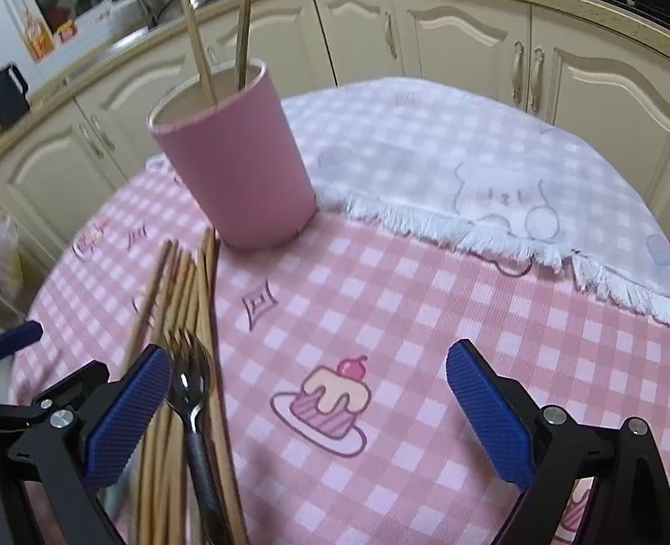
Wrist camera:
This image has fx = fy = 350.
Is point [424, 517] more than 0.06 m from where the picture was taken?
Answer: Yes.
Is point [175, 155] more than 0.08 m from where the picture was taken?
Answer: Yes.
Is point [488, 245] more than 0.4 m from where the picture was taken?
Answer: No.
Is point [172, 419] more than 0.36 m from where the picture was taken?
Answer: No.
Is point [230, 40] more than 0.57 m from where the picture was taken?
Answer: Yes.
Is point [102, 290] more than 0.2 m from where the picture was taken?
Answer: Yes.
